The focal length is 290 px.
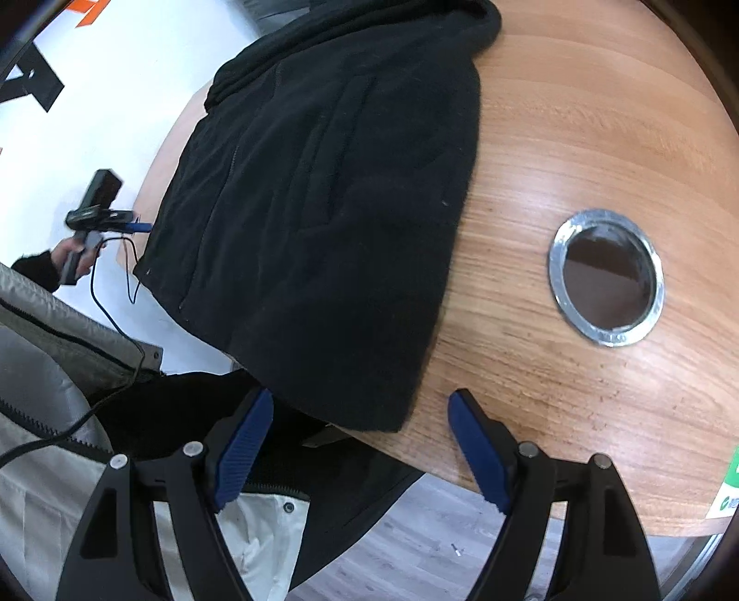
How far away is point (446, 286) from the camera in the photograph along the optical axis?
12.3 centimetres

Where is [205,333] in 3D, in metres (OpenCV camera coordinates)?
(-0.128, 0.015, 0.214)

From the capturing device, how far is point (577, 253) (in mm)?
92

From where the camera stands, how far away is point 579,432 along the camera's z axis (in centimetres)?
8.1

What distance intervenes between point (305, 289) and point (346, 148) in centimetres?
10.1

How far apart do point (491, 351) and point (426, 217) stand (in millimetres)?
69

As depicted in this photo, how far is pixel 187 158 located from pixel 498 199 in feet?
1.598

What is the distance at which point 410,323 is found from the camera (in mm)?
125

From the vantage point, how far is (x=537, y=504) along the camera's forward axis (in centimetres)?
4.7

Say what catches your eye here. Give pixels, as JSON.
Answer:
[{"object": "table", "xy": [577, 138]}, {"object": "thin black cable", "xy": [93, 288]}]

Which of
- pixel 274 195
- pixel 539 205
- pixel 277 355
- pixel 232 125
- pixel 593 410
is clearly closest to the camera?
pixel 593 410

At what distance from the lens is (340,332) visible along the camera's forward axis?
14.1 centimetres

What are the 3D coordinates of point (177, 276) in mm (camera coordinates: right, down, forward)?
(-205, -44, 273)

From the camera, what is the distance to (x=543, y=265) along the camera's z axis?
0.101 m

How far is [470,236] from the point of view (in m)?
0.120

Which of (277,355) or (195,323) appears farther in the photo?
(195,323)

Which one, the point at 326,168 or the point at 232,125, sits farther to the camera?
the point at 232,125

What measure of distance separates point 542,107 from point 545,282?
4.28 inches
